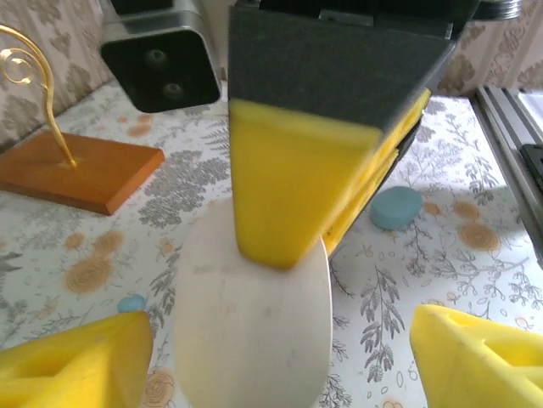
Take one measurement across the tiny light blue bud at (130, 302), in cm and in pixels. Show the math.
Physical size ~ 2.3 cm
Endpoints: (117, 304), (145, 301)
Size in pixels = sqrt((145 - 117)**2 + (304 - 301)**2) = 28 px
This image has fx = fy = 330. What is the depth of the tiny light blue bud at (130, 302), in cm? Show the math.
Distance = focal length * physical size / size in pixels = 330 * 2.3 / 28 = 27.1 cm
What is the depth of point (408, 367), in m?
0.251
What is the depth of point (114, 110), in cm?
58.9
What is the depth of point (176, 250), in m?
0.343
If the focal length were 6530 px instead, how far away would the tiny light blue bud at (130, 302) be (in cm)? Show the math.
Distance = focal length * physical size / size in pixels = 6530 * 2.3 / 28 = 536.4 cm
